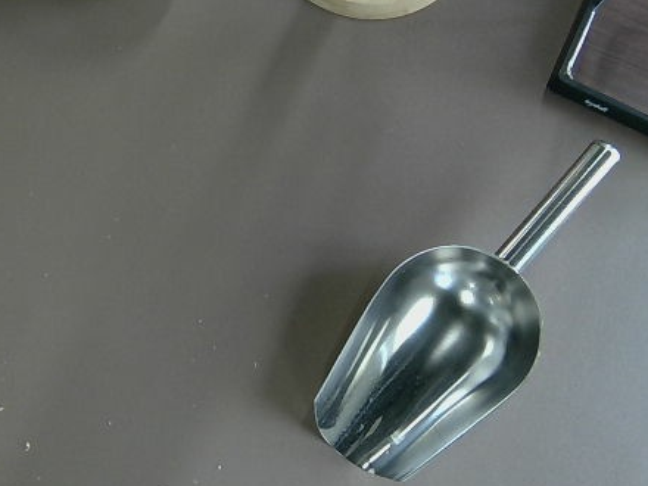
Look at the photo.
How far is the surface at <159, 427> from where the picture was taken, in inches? 16.0 inches
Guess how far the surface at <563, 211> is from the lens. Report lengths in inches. 15.8 inches
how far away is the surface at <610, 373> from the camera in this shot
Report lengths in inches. 17.4 inches
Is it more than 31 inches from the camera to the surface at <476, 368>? Nope
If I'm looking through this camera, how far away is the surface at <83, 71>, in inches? 17.2 inches
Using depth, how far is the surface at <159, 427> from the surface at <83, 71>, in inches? 9.2 inches
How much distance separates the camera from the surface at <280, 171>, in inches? 17.3 inches
